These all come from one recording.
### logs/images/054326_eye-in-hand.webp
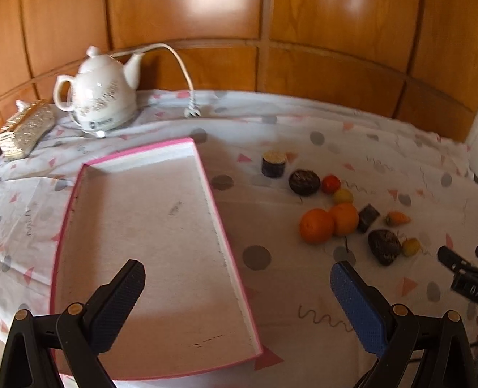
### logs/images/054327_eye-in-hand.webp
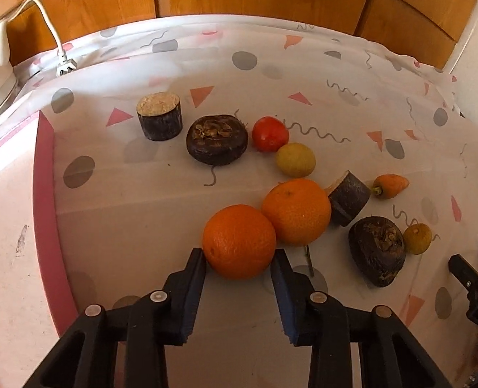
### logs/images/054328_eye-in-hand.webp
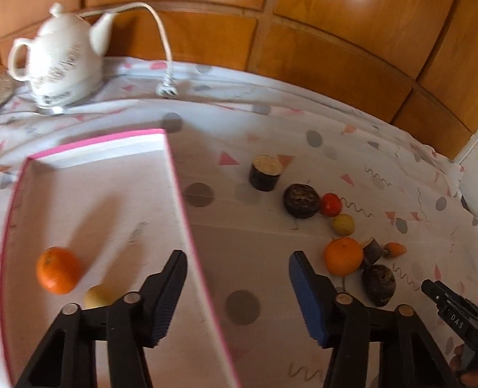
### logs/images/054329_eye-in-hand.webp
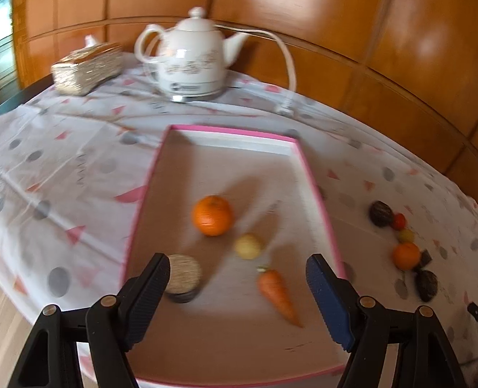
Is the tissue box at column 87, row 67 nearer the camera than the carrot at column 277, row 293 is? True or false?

false

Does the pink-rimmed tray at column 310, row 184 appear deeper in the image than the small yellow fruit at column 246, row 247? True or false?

true

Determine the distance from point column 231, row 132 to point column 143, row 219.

around 7.0 inches

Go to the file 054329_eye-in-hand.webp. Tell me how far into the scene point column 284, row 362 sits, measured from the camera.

around 5.7 inches

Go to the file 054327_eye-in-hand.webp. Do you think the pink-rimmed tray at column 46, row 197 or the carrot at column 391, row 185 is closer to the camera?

the pink-rimmed tray

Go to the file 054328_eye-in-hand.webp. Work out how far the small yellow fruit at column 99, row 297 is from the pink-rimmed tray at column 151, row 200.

around 4.3 inches

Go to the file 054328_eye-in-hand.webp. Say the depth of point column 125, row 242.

around 7.0 inches

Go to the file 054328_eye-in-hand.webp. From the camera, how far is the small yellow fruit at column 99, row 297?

around 4.9 inches

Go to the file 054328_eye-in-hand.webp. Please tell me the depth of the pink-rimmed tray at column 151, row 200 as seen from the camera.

around 8.2 inches

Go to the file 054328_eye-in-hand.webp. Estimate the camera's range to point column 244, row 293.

around 7.0 inches

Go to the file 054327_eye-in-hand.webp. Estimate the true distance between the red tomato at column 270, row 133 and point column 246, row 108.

around 2.2 inches

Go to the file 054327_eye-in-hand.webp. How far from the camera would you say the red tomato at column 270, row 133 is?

around 6.3 inches

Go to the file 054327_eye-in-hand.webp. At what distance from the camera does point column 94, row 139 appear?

around 6.3 inches

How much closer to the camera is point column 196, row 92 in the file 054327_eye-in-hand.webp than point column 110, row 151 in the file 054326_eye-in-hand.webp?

5.3 inches

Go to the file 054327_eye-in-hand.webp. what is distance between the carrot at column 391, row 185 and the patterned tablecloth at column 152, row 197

around 7.2 inches

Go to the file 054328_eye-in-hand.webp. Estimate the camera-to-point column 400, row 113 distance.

around 17.0 inches

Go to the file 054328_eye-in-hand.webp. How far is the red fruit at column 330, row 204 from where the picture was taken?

around 9.7 inches

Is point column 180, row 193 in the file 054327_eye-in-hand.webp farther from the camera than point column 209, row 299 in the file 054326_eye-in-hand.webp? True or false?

false

